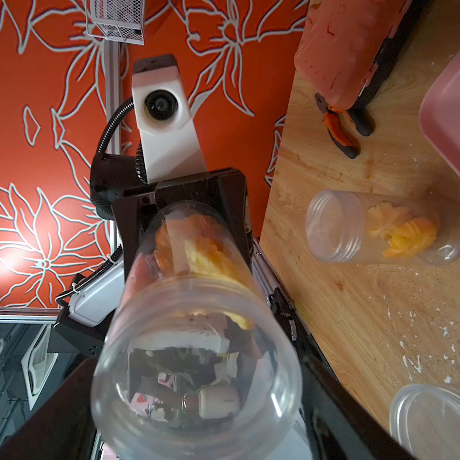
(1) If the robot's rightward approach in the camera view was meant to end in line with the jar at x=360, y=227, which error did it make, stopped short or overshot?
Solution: Stopped short
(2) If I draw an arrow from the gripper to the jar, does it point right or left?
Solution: Right
